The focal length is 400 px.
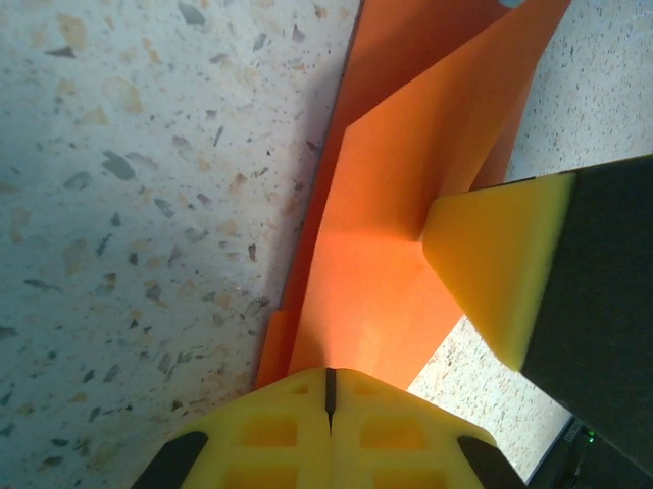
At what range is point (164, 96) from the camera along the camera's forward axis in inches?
2.43

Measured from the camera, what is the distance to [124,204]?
6.1cm

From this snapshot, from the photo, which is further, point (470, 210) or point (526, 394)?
point (526, 394)

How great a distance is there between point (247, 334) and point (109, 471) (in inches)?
1.32

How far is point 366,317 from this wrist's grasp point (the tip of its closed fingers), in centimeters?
2.1

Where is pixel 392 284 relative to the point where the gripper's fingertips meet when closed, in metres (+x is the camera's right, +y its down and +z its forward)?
(0.017, -0.023, 0.015)

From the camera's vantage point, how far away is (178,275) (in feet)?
0.23

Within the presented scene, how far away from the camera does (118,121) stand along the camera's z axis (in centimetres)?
5.8

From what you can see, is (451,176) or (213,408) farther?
(451,176)

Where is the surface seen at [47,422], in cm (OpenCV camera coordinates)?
(-4.3, 2.8, 6.1)

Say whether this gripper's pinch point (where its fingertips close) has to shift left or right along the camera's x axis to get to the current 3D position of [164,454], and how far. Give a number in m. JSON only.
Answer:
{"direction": "left", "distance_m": 0.025}

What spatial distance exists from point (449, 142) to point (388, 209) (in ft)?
0.09

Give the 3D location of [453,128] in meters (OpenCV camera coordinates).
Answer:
(0.033, -0.030, 0.104)

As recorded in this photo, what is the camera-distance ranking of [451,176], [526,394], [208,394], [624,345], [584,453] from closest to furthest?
[624,345] < [208,394] < [451,176] < [526,394] < [584,453]

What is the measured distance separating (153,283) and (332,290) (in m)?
0.04

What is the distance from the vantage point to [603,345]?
61 mm

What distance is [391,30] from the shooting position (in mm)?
90

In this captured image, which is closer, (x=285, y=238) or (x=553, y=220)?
(x=553, y=220)

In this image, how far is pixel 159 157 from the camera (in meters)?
0.06

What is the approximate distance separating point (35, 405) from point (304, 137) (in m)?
0.07

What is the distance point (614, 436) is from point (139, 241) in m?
0.08

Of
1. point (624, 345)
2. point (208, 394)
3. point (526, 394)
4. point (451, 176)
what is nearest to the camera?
point (624, 345)

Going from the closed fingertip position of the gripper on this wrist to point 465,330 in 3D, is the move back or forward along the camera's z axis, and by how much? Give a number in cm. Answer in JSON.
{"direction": "forward", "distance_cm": 6.7}

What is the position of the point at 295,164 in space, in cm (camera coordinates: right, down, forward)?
(-0.6, -1.6, 8.2)

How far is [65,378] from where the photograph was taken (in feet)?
0.20

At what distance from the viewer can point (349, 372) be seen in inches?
3.38
